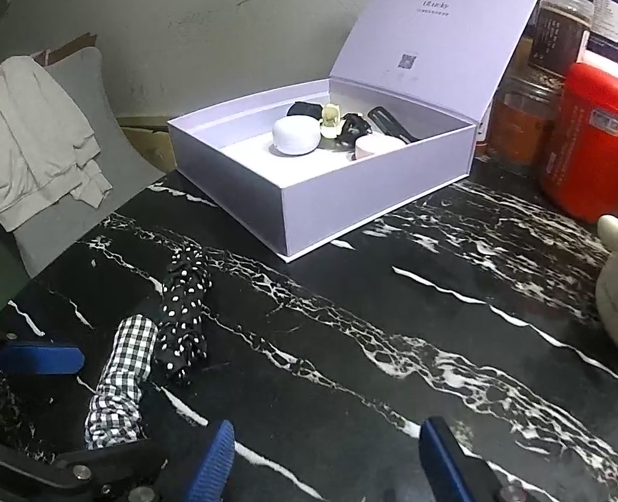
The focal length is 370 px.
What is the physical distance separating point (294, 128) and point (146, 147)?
2.744ft

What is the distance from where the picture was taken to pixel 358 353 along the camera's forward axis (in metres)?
0.19

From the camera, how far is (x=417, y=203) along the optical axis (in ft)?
1.02

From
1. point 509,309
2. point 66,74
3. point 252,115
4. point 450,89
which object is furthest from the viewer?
point 66,74

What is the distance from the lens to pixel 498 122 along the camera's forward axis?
359 millimetres

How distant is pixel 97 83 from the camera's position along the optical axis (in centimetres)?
81.7

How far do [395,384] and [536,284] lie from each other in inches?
5.60

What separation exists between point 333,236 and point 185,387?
0.497ft

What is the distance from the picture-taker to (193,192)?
1.139ft

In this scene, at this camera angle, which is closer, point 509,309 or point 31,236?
point 509,309

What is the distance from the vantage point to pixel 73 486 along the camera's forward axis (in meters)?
0.08

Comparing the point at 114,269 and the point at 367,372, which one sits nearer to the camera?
the point at 367,372

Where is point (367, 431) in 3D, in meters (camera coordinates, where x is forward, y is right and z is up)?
(0.158, 0.028, -0.086)

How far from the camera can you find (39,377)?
18.8cm

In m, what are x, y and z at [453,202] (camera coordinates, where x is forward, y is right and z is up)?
(0.314, 0.130, 0.048)

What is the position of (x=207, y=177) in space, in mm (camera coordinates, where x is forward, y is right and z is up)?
(322, -92, 70)

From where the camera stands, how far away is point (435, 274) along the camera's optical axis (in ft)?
0.79

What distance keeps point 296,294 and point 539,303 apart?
0.17m

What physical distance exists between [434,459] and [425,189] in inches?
10.61

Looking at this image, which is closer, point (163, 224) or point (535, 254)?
point (535, 254)

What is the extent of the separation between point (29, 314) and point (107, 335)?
4.01 inches

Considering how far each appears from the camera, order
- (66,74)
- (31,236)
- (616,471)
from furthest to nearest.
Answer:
(66,74) > (31,236) > (616,471)

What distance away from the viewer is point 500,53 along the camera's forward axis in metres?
0.30
